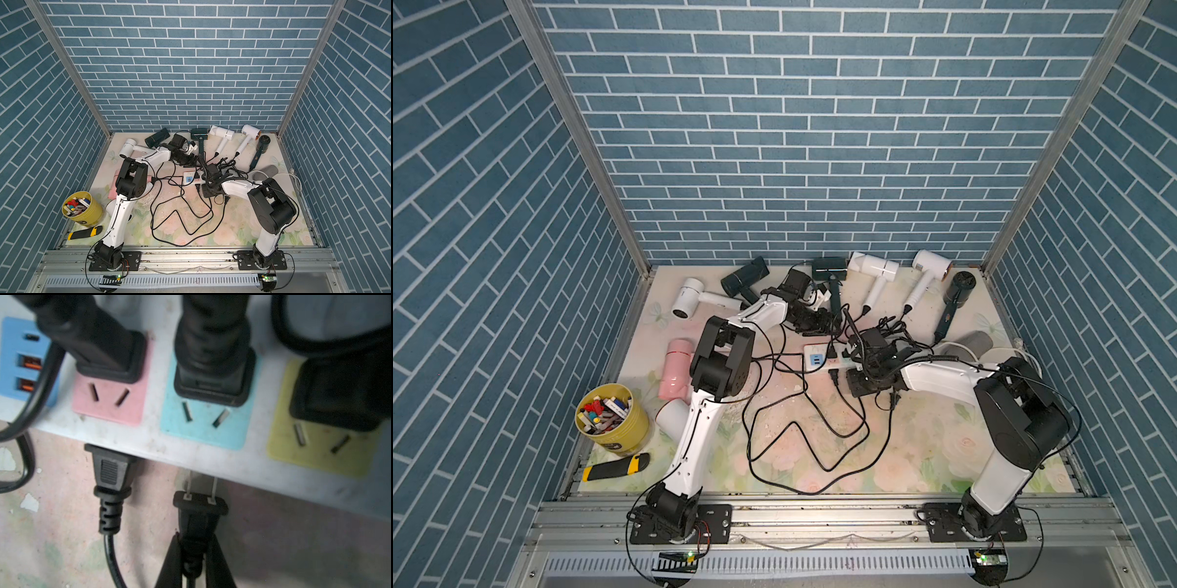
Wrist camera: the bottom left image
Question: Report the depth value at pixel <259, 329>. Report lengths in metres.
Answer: ~0.063 metres

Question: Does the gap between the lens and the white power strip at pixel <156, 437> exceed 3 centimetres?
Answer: Yes

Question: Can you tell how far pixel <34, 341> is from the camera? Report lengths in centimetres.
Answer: ~7.1 centimetres

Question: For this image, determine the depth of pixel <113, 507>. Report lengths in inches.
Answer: ~3.4 inches

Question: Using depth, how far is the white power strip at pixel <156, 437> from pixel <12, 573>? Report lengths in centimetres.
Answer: ~16.9 centimetres

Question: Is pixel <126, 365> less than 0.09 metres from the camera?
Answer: Yes

